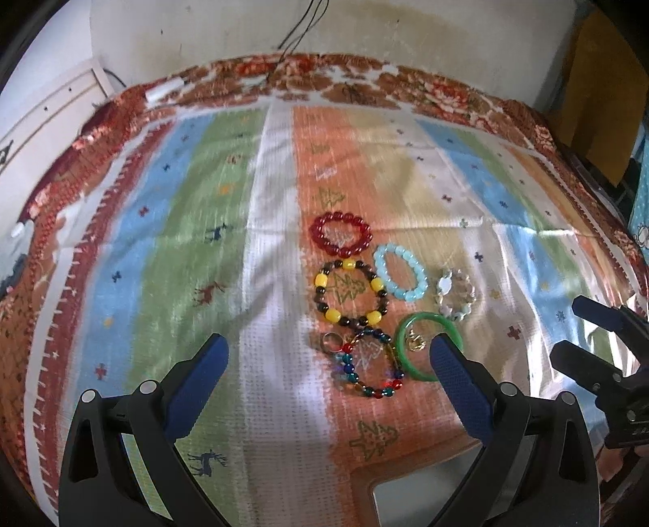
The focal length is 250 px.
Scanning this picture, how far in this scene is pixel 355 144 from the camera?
1.374 feet

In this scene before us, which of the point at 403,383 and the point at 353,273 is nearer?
the point at 403,383

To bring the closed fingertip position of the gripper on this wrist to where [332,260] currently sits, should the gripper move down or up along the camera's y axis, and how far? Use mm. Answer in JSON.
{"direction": "up", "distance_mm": 42}

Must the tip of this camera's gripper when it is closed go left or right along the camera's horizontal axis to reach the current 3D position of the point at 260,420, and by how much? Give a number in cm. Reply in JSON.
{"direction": "left", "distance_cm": 5.4}

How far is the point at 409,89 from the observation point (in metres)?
0.658

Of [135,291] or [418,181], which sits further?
[418,181]

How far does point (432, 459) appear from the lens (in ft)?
0.504

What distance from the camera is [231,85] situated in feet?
1.847

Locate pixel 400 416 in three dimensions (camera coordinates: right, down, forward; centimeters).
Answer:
(6.3, 12.9, 18.4)

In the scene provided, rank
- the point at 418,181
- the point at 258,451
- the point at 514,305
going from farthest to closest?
the point at 418,181 → the point at 514,305 → the point at 258,451

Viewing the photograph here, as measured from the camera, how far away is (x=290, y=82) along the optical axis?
23.20 inches

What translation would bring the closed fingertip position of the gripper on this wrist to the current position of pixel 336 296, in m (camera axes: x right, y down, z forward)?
(0.008, -0.006, 0.116)

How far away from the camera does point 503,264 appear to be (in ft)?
0.954

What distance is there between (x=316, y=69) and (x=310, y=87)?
15.2cm

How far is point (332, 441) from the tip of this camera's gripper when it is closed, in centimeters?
11.1

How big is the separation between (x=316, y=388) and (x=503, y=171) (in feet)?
2.040

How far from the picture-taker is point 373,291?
25.5 centimetres

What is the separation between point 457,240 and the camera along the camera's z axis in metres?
0.306

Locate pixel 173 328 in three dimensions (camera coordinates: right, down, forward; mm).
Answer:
(-150, 59, 202)

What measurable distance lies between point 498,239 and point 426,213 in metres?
0.124

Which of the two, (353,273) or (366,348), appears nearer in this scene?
(366,348)

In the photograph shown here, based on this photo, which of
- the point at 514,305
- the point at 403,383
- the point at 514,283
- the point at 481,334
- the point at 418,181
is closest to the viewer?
the point at 403,383

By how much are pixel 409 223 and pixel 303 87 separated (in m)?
0.568

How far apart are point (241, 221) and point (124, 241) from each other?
0.570ft

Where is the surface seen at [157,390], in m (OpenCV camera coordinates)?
(-0.057, 0.041, 0.061)

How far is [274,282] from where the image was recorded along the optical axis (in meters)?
0.247

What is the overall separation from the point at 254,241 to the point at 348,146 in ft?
0.859
